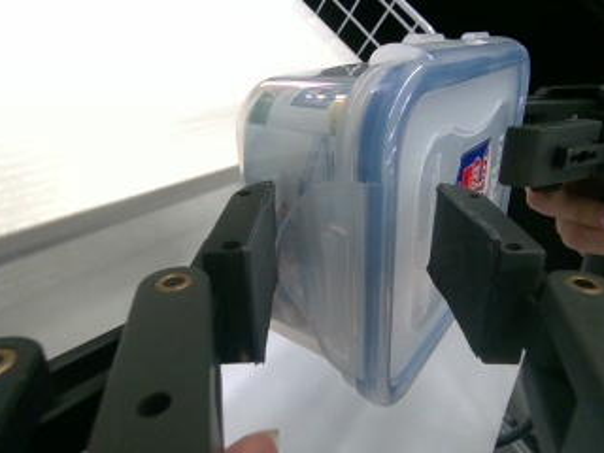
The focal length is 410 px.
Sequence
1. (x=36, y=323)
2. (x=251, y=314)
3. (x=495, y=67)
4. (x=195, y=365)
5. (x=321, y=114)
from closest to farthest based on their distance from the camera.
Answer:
1. (x=195, y=365)
2. (x=251, y=314)
3. (x=321, y=114)
4. (x=495, y=67)
5. (x=36, y=323)

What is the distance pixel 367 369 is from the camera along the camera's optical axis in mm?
114

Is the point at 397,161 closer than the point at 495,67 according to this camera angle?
Yes

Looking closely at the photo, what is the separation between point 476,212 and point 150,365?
6.9 centimetres

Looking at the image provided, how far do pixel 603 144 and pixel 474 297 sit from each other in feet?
0.386

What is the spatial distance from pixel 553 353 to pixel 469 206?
0.035 meters

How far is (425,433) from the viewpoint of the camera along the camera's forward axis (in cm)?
39.3

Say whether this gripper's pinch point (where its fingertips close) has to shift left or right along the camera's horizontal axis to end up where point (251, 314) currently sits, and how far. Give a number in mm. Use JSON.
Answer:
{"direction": "left", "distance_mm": 27}

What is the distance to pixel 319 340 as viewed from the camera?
0.126 m

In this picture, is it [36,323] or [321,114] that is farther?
[36,323]

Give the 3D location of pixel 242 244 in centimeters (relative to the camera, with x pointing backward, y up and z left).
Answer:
(-8.0, -0.3, 1.1)

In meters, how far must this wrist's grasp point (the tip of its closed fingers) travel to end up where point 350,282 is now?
0.012

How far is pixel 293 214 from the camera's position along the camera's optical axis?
11.8cm

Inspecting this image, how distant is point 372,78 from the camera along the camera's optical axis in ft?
0.309

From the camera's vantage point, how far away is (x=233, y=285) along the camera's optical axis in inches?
3.10

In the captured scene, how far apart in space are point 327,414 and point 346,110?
32.0 cm

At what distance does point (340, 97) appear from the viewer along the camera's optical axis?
101mm

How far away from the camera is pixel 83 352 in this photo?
7.0 centimetres

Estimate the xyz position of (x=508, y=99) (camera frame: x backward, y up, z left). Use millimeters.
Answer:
(-162, 52, -85)

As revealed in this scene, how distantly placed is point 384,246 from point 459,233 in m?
0.018

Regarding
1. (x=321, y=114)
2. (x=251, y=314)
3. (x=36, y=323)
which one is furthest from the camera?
(x=36, y=323)

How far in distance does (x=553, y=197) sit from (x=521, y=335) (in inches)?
7.17

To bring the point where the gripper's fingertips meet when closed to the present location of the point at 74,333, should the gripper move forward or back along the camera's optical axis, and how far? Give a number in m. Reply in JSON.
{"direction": "forward", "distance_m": 0.167}

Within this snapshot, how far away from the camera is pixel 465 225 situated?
86 mm

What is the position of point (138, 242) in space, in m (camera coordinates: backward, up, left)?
(-0.345, -0.013, 0.134)

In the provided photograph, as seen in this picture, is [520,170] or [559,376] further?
[520,170]

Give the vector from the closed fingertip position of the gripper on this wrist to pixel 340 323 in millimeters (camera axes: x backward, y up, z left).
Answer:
(-1, -21, 7)
